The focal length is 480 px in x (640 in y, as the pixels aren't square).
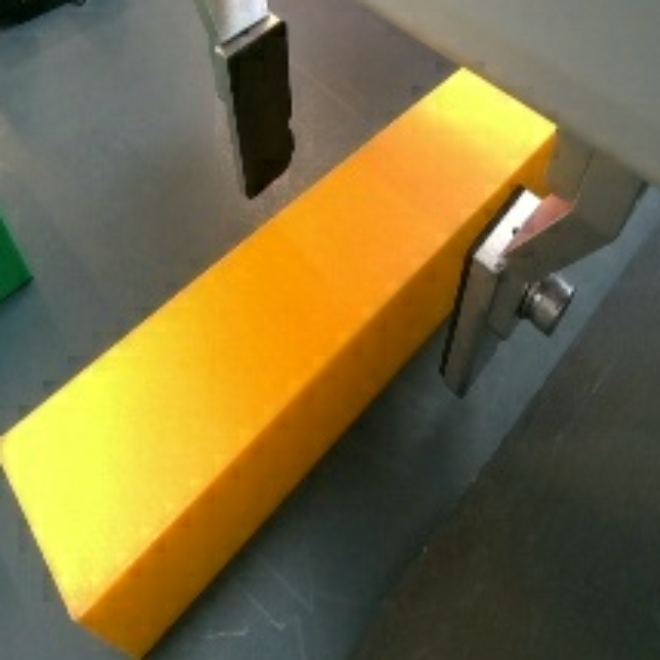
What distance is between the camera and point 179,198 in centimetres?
18.9

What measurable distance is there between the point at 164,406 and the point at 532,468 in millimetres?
90

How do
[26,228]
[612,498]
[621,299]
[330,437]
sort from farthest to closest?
[26,228]
[621,299]
[330,437]
[612,498]

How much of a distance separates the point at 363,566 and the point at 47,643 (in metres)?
0.080

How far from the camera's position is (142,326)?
0.378ft

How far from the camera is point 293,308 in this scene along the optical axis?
0.388ft

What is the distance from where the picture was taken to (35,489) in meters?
0.095

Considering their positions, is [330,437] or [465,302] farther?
[330,437]

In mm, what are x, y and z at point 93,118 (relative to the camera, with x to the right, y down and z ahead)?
(-103, -69, 210)

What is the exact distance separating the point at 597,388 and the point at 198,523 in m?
0.105

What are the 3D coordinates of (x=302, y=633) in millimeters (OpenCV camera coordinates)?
(-7, 57, 118)

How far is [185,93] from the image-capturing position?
8.67 inches

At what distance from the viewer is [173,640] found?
0.381ft

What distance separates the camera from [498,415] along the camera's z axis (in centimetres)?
14.8

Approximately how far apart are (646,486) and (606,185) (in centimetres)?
4.9

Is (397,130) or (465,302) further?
(397,130)

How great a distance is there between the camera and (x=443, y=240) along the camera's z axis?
13.1 centimetres

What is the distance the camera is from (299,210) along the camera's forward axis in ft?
0.441

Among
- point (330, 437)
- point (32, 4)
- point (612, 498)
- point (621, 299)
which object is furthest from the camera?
point (32, 4)

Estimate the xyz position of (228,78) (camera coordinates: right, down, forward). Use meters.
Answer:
(-0.029, -0.055, 0.140)

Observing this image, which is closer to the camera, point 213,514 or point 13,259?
point 213,514

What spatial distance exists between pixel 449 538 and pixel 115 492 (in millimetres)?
78
